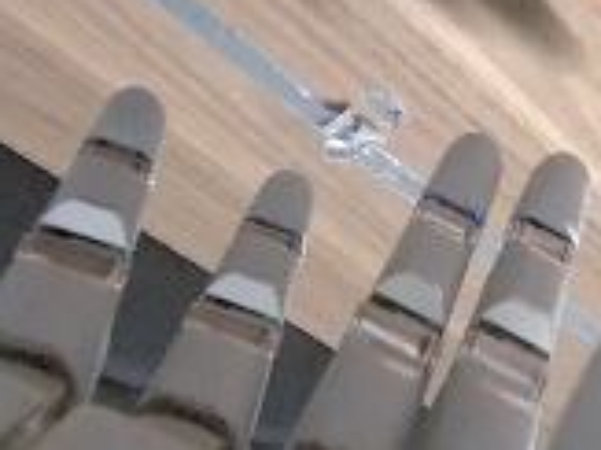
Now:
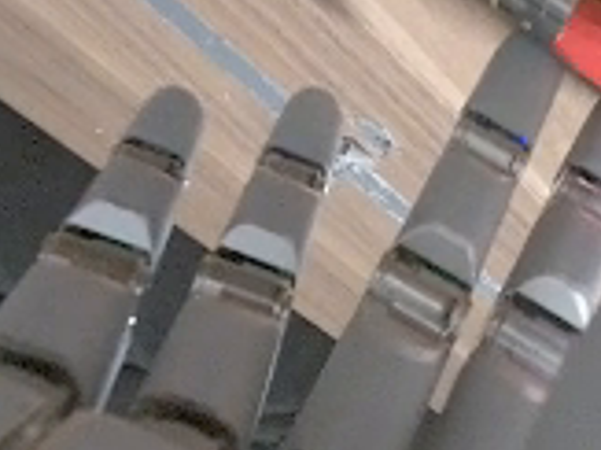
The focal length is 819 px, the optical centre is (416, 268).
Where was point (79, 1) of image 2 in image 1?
[90, 18]
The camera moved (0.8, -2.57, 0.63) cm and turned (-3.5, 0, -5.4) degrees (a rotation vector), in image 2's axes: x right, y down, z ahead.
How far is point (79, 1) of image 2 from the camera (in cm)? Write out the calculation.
Same point in image 1: (90, 18)
Lens distortion: small, but non-square pixels can throw off triangulation
Estimated depth ≈ 27.2 cm
